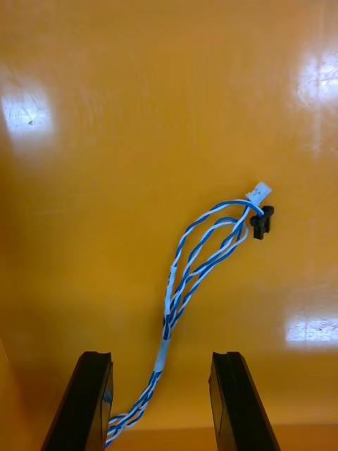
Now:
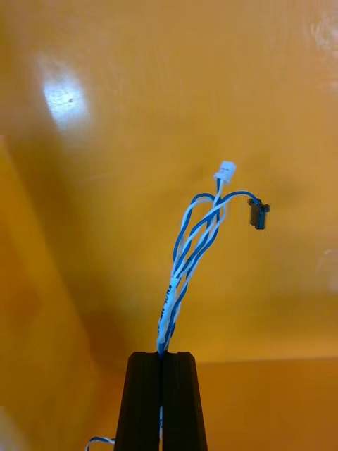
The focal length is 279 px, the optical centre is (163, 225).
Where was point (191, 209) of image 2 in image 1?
moved
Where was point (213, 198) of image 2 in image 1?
moved
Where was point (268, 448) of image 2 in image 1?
out of view
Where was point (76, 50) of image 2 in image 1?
[44, 70]
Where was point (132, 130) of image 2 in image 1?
[98, 164]
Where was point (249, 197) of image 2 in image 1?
moved
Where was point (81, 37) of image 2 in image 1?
[51, 58]
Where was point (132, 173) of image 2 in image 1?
[94, 211]
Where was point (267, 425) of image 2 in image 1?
out of view
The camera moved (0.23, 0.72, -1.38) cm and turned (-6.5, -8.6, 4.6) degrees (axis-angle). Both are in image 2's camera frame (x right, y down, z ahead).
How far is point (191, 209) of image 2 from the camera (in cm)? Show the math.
In image 1: it moved, so can't triangulate
Depth by eye: about 14.0 cm
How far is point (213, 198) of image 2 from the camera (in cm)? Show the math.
In image 1: it moved, so can't triangulate
Depth by eye: about 13.7 cm
